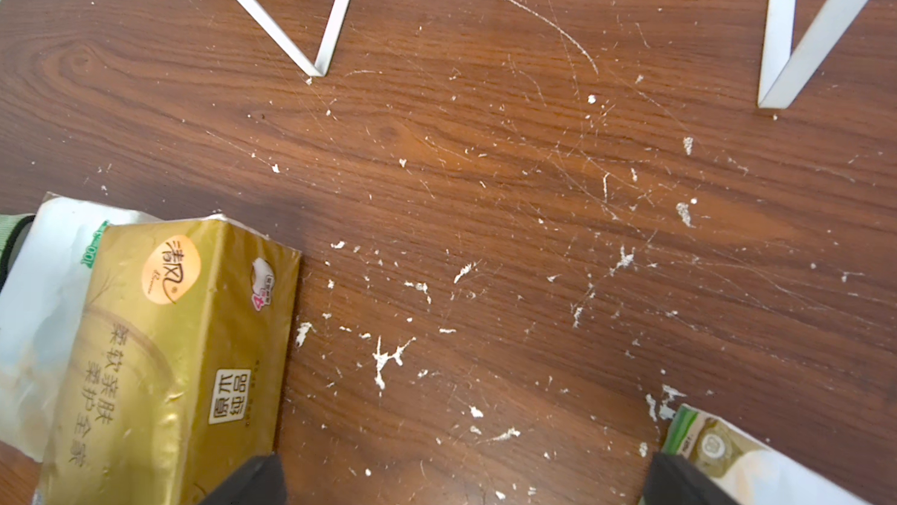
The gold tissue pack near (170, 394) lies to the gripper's left.
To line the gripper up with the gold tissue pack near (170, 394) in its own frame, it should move 0.13m left and 0.05m down.
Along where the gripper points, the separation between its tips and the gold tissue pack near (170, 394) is 0.08m.
